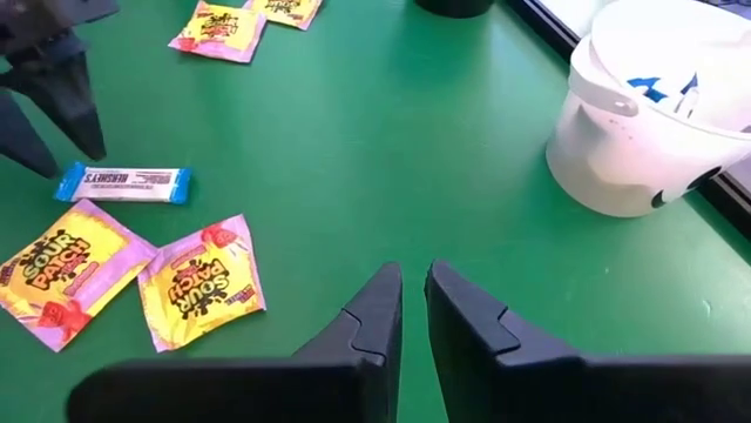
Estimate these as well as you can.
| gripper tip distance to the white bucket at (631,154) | 22.7 centimetres |
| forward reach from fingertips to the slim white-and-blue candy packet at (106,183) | 18.7 centimetres |
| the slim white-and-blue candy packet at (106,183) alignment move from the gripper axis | left: 22.5 centimetres, then down: 2.7 centimetres |
